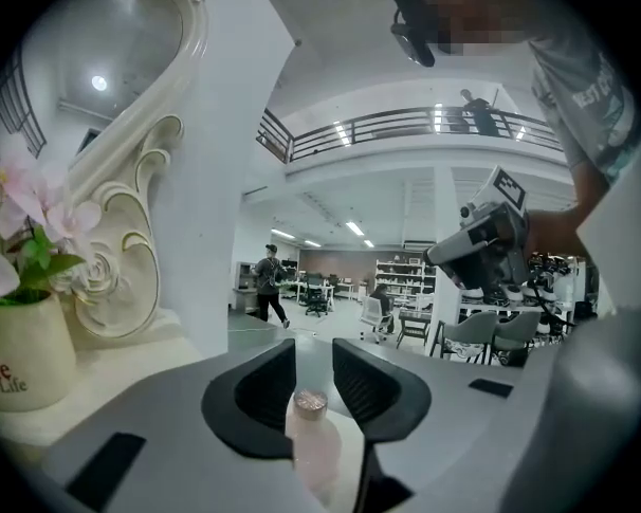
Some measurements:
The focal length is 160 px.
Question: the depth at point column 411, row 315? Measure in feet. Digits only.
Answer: 7.9

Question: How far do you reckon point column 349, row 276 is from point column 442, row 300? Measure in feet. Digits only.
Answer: 12.6

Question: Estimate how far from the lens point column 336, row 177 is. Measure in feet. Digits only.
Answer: 7.1

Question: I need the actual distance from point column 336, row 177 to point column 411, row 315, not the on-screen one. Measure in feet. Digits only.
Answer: 8.3

